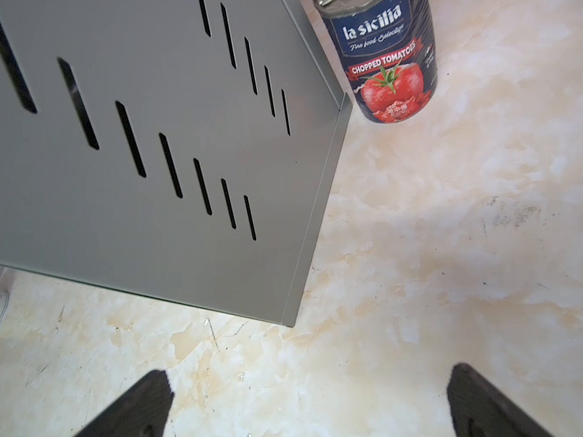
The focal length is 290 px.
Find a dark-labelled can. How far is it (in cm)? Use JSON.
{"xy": [372, 7], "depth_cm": 17.9}
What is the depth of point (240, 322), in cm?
26.3
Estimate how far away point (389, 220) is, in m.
0.232
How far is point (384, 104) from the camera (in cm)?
24.5
